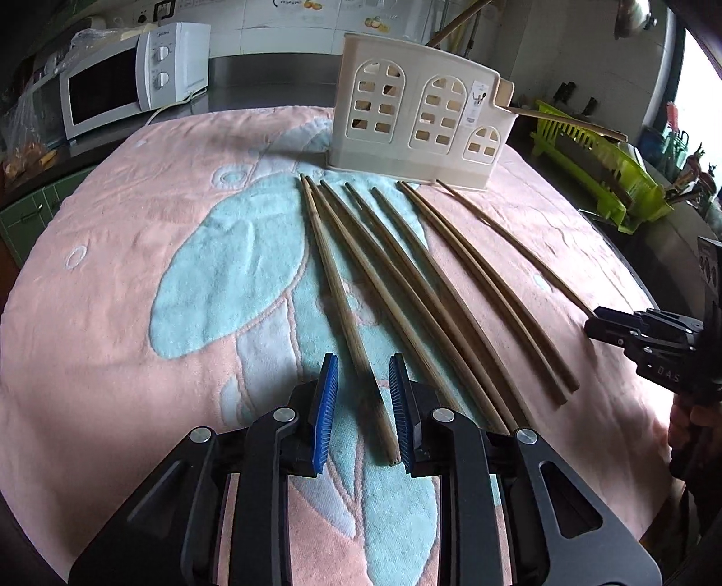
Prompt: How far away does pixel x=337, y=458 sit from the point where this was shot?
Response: Approx. 10.4 cm

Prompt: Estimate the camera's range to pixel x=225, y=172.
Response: Approx. 23.2 cm

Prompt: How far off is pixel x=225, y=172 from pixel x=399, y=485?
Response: Approx. 28.5 cm

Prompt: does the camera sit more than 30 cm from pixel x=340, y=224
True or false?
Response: False

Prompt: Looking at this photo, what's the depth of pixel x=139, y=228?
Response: Approx. 16.5 cm

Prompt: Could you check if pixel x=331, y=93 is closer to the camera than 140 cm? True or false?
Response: True

